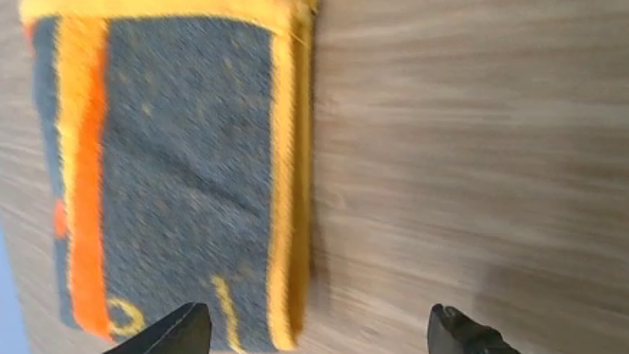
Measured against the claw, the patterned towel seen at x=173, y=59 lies left.
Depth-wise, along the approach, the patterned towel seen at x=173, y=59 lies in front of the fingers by 7cm.
